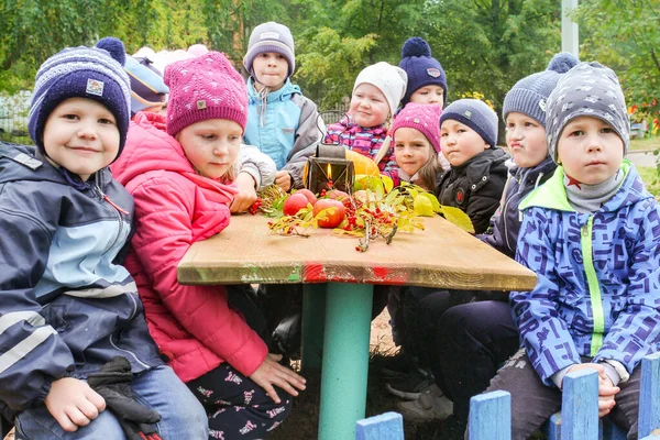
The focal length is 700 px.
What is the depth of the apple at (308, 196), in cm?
271.4
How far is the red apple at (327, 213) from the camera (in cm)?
249.2
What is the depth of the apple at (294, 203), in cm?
259.0
